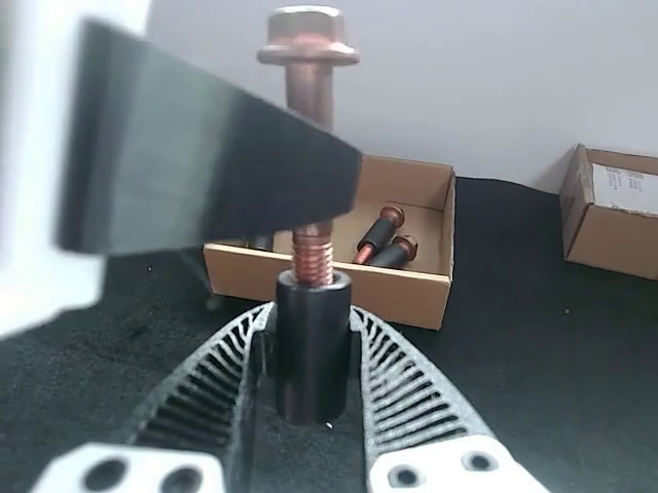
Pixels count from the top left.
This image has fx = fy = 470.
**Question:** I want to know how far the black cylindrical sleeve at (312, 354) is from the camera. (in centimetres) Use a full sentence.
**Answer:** The distance from the camera to the black cylindrical sleeve at (312, 354) is 12 centimetres.

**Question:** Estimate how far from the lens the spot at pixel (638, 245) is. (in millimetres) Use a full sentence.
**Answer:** The z-distance from the camera to the spot at pixel (638, 245) is 326 millimetres.

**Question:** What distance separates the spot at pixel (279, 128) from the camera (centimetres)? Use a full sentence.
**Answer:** The spot at pixel (279, 128) is at a depth of 7 centimetres.

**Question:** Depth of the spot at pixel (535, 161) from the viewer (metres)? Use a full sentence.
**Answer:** In camera coordinates, the spot at pixel (535, 161) has a depth of 0.44 metres.

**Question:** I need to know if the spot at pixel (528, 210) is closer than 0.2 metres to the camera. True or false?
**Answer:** False.

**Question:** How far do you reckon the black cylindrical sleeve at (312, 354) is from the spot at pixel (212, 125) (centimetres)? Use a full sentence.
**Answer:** The distance of the black cylindrical sleeve at (312, 354) from the spot at pixel (212, 125) is about 7 centimetres.

